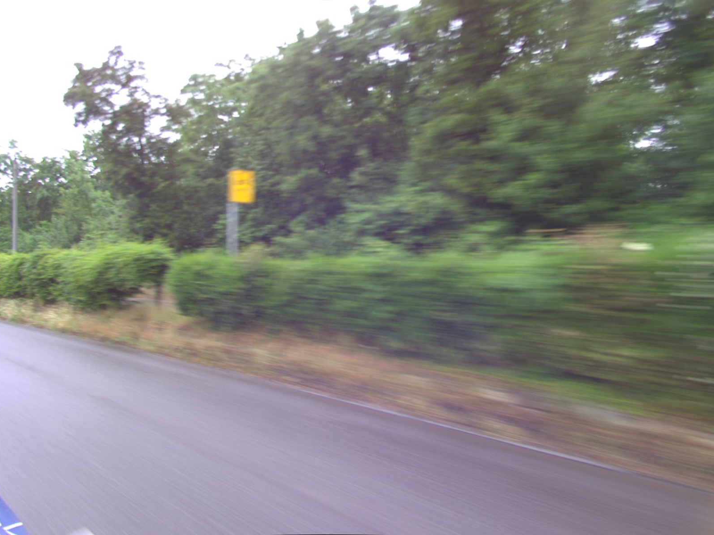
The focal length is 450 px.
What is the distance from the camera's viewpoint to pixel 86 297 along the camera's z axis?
11960mm

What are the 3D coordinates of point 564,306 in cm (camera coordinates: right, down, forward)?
(200, 36, 445)

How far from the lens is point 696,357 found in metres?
3.86

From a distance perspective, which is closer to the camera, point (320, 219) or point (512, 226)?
point (512, 226)

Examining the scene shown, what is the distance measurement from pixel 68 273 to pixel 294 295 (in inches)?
368

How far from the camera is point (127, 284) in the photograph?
32.6 ft

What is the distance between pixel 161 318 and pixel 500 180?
8700 mm

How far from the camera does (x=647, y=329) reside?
4070 mm

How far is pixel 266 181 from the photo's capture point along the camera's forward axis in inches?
730

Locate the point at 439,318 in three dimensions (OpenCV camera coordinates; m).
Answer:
(0.98, 0.60, 5.40)

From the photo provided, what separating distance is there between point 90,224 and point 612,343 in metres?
32.8

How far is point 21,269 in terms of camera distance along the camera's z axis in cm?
1597

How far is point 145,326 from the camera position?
33.0ft

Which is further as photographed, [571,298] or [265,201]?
[265,201]

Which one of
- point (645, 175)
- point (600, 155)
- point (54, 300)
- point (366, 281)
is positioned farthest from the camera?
point (54, 300)

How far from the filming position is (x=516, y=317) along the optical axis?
15.7 feet

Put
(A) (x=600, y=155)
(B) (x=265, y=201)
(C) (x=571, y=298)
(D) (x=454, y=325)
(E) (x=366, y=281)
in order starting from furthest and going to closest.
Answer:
(B) (x=265, y=201) → (A) (x=600, y=155) → (E) (x=366, y=281) → (D) (x=454, y=325) → (C) (x=571, y=298)

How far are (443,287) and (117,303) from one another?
31.8 feet

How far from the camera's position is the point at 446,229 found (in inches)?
463

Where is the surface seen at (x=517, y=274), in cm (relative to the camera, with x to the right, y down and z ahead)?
(163, 7, 465)

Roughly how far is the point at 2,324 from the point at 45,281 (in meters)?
2.86

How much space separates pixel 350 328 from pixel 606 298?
3.20 metres

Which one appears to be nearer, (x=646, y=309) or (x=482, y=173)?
(x=646, y=309)
